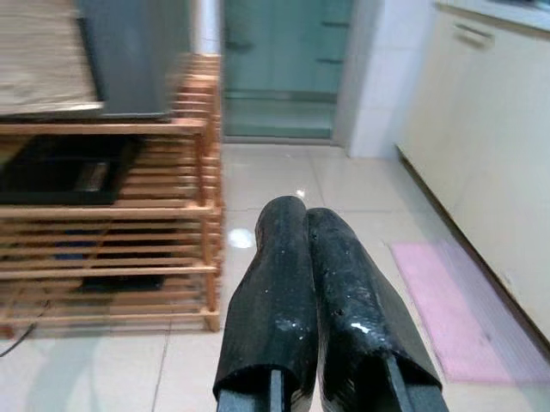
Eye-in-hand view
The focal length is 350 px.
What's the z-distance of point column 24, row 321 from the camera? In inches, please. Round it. The depth is 33 inches.
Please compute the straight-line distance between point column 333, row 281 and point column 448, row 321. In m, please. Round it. The distance is about 1.06 metres.
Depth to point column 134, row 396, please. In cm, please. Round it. It's roughly 79 centimetres from the lens.
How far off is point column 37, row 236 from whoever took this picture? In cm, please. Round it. Somewhere near 84 centimetres.
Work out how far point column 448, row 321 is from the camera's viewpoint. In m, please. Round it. 0.96 metres from the camera.
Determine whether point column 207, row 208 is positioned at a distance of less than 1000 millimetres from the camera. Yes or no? yes
